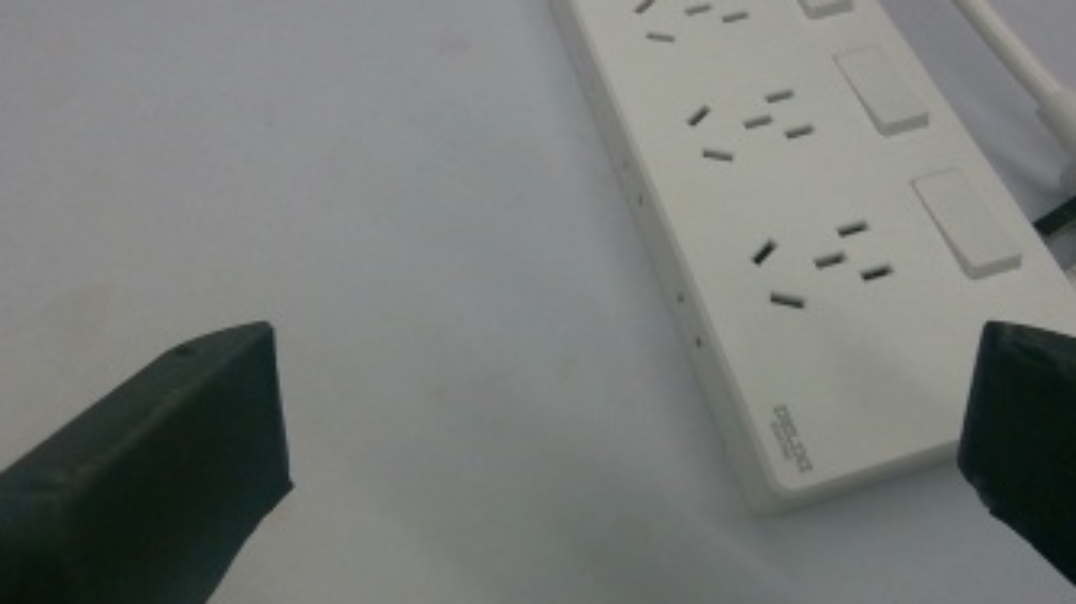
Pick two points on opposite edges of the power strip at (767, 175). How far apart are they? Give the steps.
True size ≈ 8.8 cm
Opposite edges: (642, 228), (944, 102)
Size in the image = √((944 - 642)² + (228 - 102)²) = 327 px
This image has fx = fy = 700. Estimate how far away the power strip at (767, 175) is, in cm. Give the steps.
Distance = focal length · true size / size in the image = 700 · 8.8 / 327 = 18.8 cm
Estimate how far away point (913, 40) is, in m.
0.227
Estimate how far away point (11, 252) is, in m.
0.211
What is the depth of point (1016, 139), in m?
0.209
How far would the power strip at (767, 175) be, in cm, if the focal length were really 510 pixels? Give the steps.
Distance = focal length · true size / size in the image = 510 · 8.8 / 327 = 13.7 cm
